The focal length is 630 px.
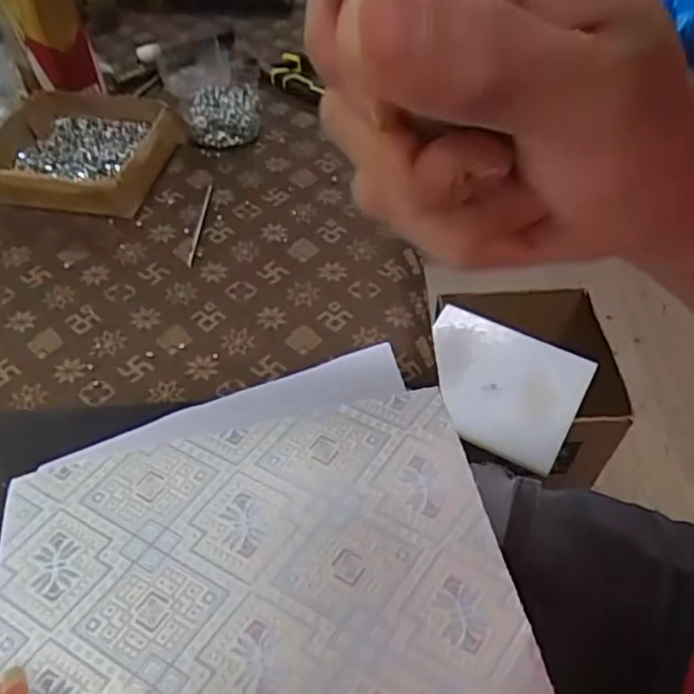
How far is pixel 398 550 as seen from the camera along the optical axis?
0.34 meters

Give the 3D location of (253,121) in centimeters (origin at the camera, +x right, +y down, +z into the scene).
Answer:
(-8.4, -20.3, 58.2)

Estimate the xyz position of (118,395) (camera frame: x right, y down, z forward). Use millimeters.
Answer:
(-152, 33, 420)

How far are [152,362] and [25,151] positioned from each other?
0.26m

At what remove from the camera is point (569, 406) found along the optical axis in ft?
2.81

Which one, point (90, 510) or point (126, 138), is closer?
point (90, 510)

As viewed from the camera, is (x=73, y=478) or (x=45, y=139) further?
(x=45, y=139)

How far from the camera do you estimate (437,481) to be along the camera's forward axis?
362 millimetres

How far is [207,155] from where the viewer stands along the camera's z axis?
58.2 cm

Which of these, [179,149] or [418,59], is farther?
[179,149]

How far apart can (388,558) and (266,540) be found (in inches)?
2.63

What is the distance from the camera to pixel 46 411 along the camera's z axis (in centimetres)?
41.0

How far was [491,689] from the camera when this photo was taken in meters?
0.29

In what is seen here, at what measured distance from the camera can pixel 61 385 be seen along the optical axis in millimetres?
427

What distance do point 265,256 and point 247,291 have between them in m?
0.04

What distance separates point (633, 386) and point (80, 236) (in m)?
1.00

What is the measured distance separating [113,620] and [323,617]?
0.11m

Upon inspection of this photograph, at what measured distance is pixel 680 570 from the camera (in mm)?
459

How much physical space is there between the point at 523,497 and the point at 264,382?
0.732 ft

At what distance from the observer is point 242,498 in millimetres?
356

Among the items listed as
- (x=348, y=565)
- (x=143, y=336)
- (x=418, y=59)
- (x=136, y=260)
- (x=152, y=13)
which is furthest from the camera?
(x=152, y=13)

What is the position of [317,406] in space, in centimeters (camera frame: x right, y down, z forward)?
(-1.9, 3.8, 39.4)

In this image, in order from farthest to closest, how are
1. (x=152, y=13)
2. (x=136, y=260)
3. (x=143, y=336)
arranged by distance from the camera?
(x=152, y=13) > (x=136, y=260) > (x=143, y=336)
